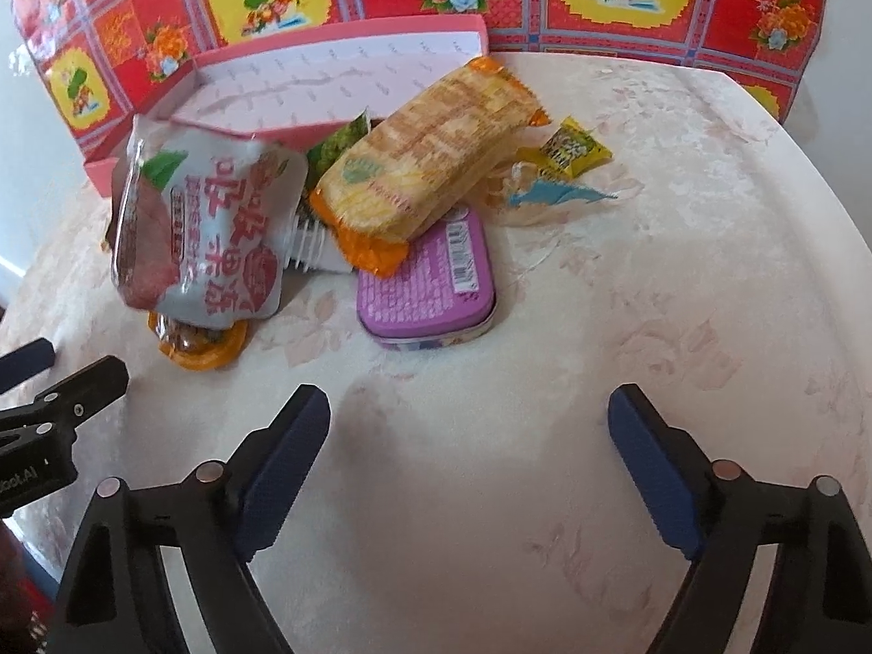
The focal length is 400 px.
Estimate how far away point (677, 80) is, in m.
0.255
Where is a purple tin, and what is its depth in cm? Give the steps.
Location: (438, 299)
Edges: (372, 335), (487, 257)
Apparent size = sqrt((487 - 372)**2 + (335 - 257)**2) = 139 px
Real size ~ 4.6 cm
Depth = focal length * real size / apparent size = 400 * 4.6 / 139 = 13.2 cm
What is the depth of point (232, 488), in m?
0.062
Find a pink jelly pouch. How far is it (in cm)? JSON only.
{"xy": [204, 205], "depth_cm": 10.9}
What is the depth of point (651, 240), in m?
0.158
